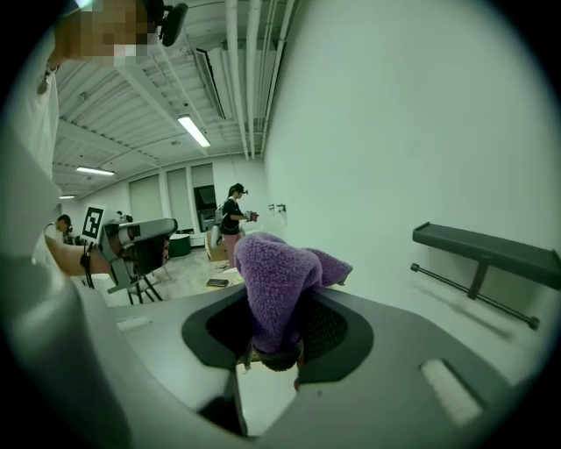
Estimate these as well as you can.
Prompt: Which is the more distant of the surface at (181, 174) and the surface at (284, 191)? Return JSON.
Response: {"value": "surface at (181, 174)"}

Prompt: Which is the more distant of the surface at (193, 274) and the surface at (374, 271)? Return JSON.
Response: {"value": "surface at (193, 274)"}

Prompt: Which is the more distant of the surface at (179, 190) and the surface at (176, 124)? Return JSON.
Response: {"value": "surface at (179, 190)"}

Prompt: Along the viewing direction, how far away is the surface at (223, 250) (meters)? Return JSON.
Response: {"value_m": 2.76}

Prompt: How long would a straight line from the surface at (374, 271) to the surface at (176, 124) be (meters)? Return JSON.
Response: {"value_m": 3.19}

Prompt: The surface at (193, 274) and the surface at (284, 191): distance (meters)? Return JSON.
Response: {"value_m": 2.35}

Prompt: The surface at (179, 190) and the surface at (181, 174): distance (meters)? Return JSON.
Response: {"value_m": 0.52}

